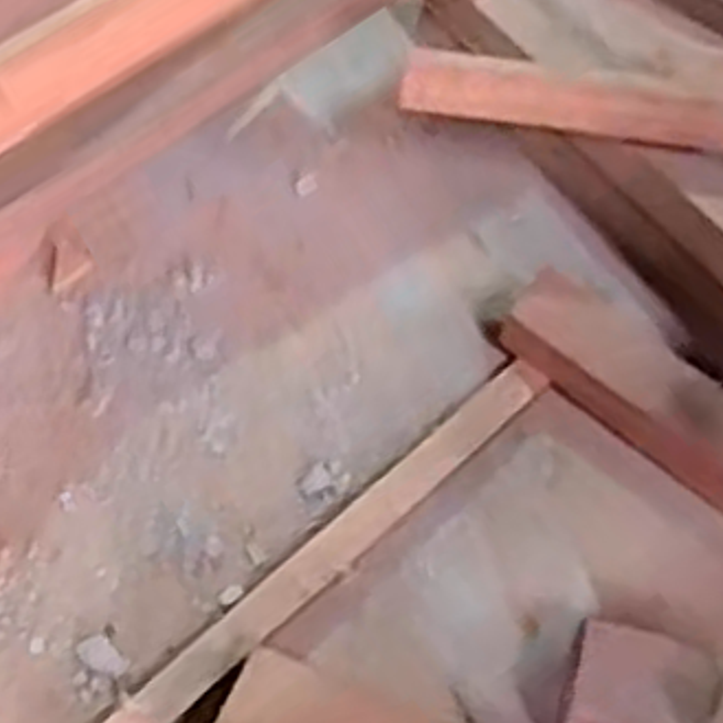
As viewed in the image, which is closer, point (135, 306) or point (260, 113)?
point (135, 306)

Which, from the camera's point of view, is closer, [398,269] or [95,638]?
[95,638]

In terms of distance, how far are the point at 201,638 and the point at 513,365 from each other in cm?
24.7

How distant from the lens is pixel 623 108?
2.606 ft

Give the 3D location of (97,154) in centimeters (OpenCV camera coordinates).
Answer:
(-15.3, -12.0, 77.2)

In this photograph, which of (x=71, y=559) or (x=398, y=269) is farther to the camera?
(x=398, y=269)

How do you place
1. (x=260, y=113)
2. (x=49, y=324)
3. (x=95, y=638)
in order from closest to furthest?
1. (x=95, y=638)
2. (x=49, y=324)
3. (x=260, y=113)

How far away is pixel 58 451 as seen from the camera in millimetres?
758

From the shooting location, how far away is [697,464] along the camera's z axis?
719 millimetres

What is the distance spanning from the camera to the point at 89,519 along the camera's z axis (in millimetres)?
736

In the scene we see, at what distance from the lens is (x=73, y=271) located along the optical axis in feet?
2.675

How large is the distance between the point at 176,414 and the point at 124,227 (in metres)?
0.136

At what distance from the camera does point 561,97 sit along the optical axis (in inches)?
31.23

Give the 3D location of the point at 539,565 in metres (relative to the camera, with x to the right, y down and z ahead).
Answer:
(0.098, 0.113, 0.743)

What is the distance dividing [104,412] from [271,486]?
11.0 cm

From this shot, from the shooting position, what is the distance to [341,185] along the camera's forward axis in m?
0.869

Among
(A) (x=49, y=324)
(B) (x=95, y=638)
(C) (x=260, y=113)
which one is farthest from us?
(C) (x=260, y=113)

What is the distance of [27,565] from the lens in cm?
71.7

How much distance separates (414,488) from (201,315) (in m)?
0.171

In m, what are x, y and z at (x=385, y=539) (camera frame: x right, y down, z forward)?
(0.013, 0.099, 0.739)

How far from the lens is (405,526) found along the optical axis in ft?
2.439

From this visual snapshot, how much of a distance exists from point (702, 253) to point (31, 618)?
0.424 meters

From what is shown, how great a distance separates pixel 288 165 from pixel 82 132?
0.160 meters
